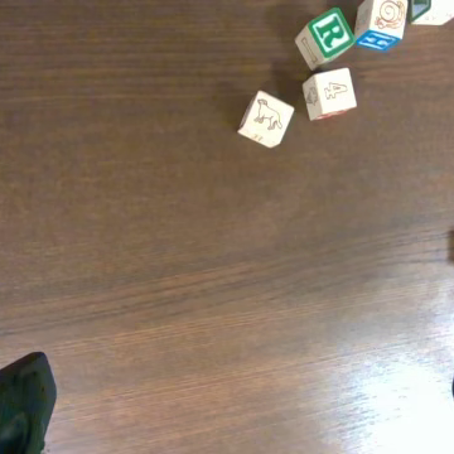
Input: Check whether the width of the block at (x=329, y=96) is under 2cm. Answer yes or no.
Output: no
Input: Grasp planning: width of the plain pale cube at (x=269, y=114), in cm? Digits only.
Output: 3.1
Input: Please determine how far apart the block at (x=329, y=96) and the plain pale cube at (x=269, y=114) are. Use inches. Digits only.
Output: 2.0
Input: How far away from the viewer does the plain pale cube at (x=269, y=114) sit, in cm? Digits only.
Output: 30.3
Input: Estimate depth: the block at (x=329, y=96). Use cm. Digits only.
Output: 31.2
